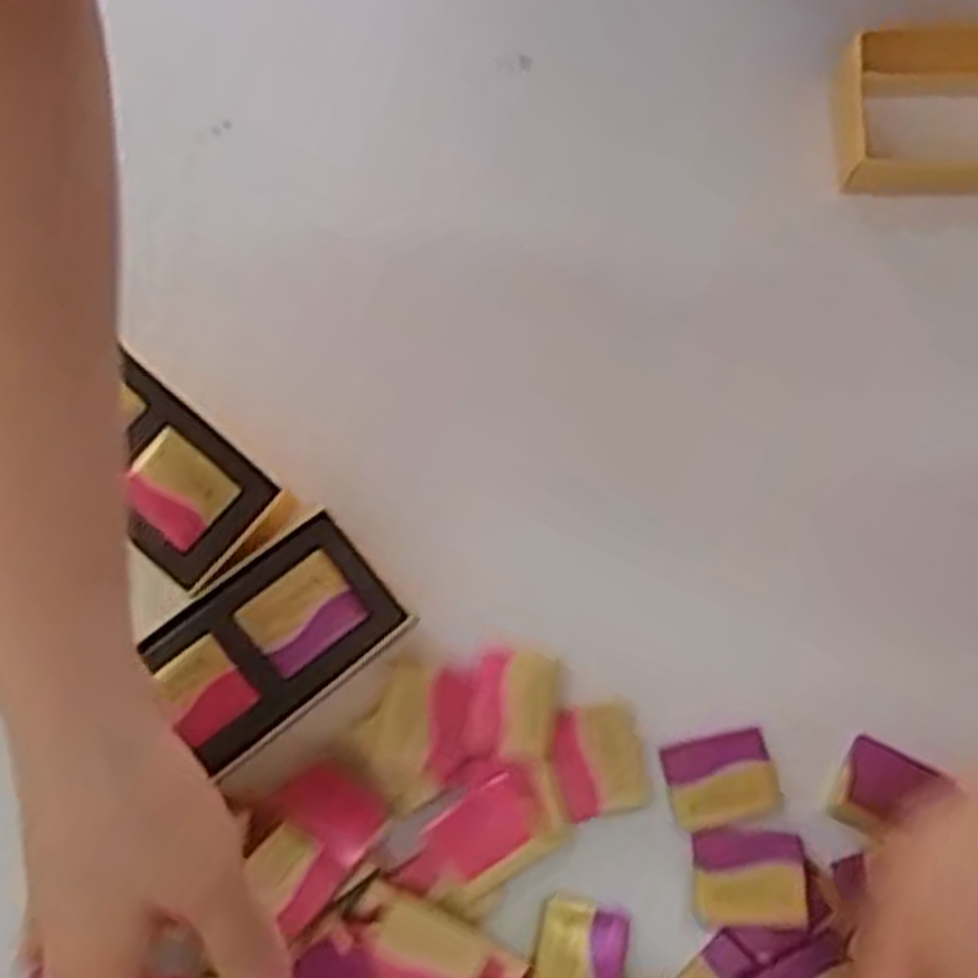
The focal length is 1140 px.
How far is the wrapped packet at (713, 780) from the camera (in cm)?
42.7
